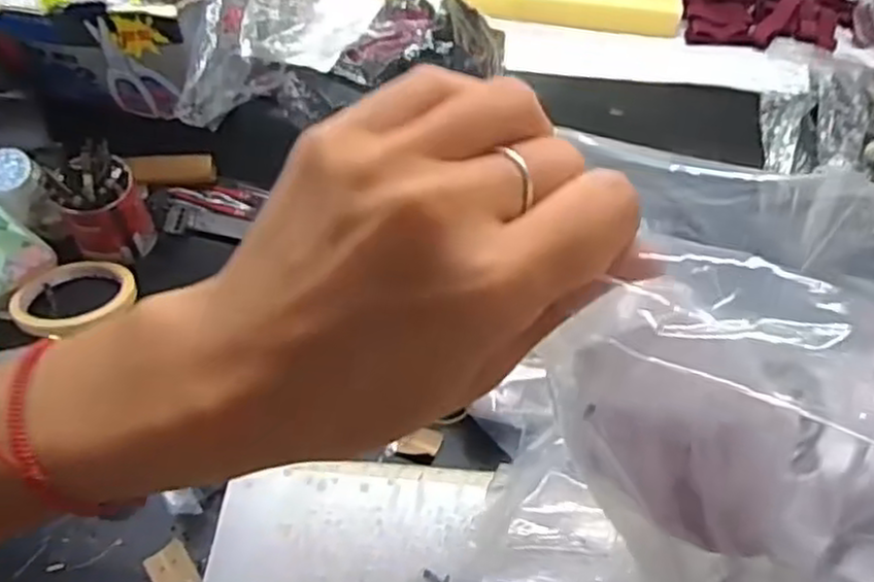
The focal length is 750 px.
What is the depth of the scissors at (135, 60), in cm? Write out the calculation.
Edges: (136, 15), (136, 115)
Physical size across the line of sight: about 8.1 cm
Size in the image = 115 - 15 = 100 px
Distance from the camera = focal length * physical size / size in the image = 750 * 8.1 / 100 = 60.8 cm
